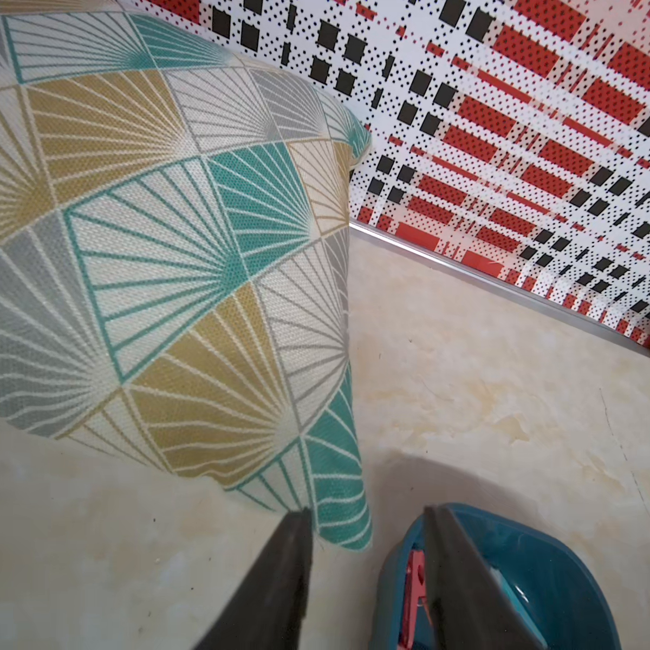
For the gripper to line up with the patterned pillow at <91, 252>, what vertical move in the tool frame is needed in centimetres? No need to be exact. Up by 4 centimetres.
If you want to line up with the patterned pillow at <91, 252>, is it a left or a right move? Left.
Along the approach axis, how far is the patterned pillow at <91, 252> ahead of the jaws in centimetres? No need to be exact. 9 centimetres.
